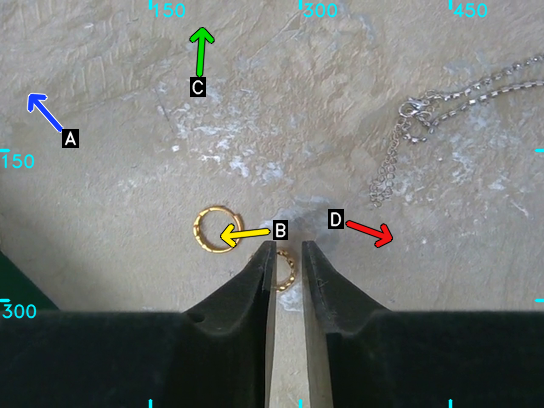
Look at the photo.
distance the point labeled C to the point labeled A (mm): 79
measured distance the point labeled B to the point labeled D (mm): 72
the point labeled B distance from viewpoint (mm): 164
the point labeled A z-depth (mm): 161
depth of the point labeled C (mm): 145
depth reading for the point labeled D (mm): 154
